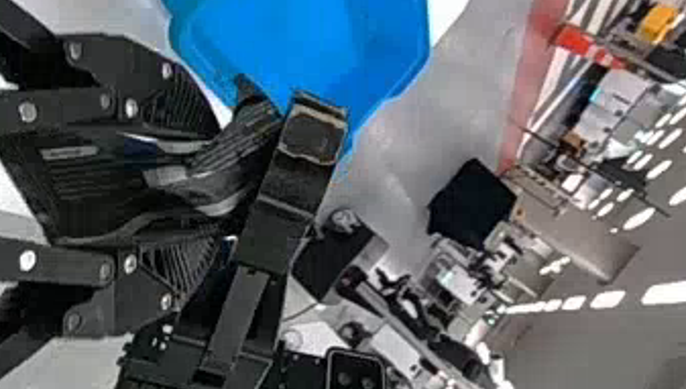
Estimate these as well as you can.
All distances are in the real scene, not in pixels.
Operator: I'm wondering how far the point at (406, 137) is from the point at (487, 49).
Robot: 0.97 metres
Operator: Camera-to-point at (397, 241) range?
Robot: 4.94 metres
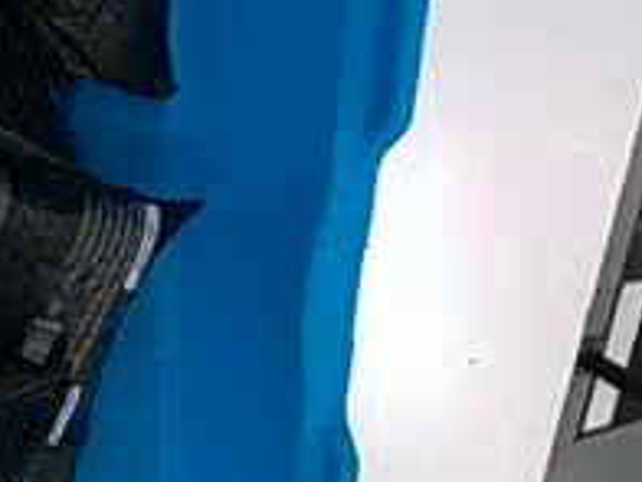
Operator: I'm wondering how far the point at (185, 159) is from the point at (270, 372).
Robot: 0.06 metres
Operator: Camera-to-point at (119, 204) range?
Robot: 0.16 metres
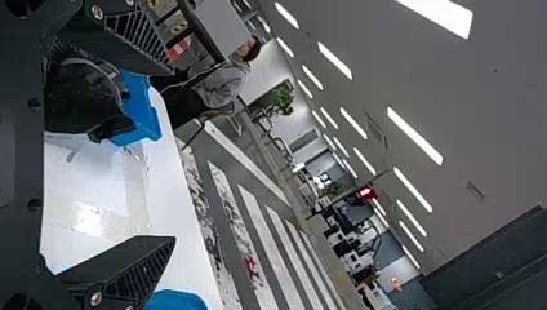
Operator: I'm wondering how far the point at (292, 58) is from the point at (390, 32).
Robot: 4.75 metres
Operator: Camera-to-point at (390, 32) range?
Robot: 3.35 metres
